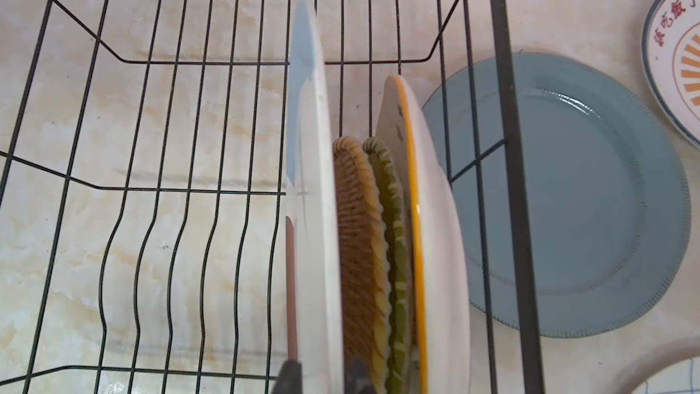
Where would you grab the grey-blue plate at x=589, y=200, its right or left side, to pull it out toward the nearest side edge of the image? Right
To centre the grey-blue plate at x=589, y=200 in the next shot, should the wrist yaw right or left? Right
